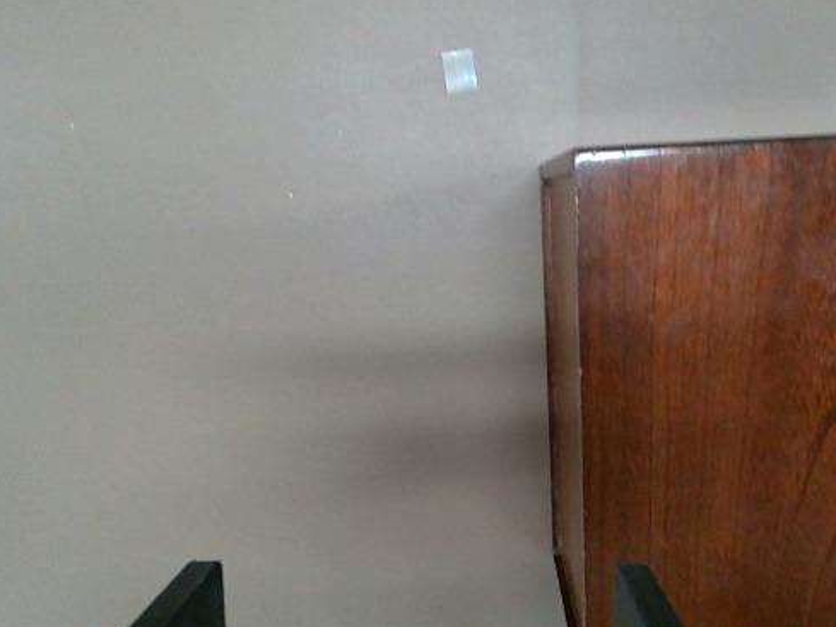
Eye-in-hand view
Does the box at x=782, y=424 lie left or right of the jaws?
right

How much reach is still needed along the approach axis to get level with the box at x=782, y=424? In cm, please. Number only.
18.2

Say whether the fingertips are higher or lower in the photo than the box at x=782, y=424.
lower

